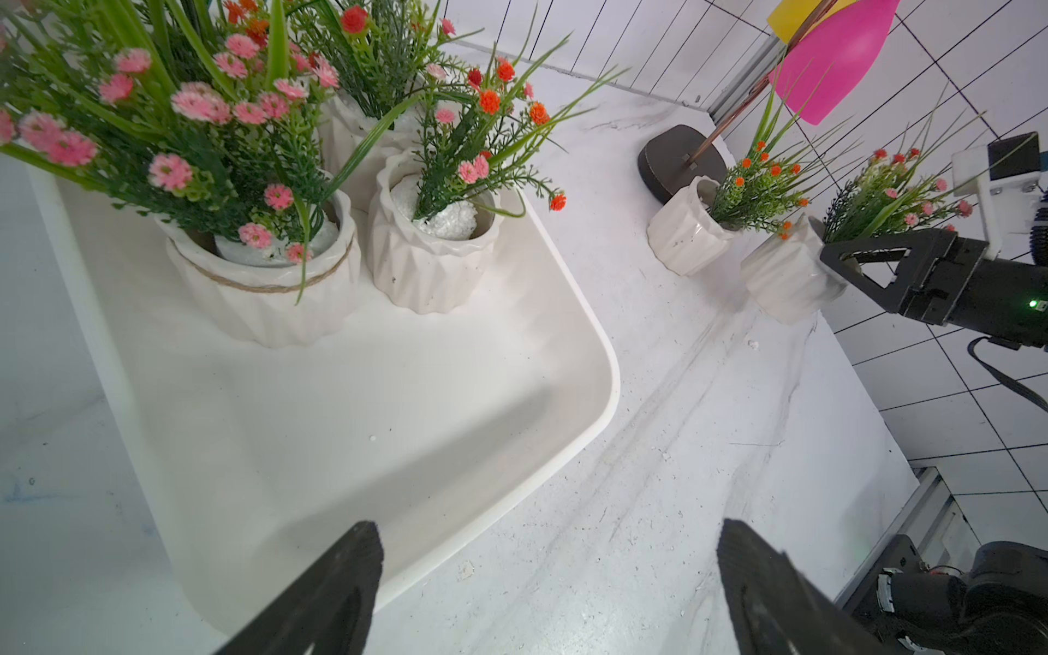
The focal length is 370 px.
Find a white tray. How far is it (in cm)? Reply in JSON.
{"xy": [424, 408], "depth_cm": 26.8}
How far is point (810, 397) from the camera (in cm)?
51.5
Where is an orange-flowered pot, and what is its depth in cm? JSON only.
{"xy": [689, 234], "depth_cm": 42.9}
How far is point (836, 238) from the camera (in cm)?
36.9
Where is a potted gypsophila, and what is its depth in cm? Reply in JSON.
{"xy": [789, 277], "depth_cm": 38.6}
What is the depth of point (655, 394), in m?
0.380
